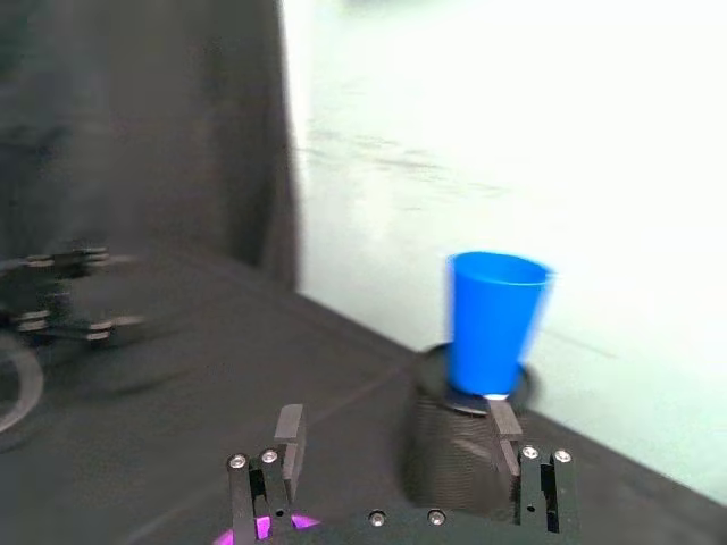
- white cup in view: no
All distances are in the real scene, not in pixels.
- point-to-point distance the spot at pixel (666, 417)–the spot at pixel (142, 285): 730 mm
- the blue cup z-depth: 259 mm
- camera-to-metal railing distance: no metal railing in view
- line length the spot at pixel (419, 117) to the spot at pixel (114, 407): 608 mm
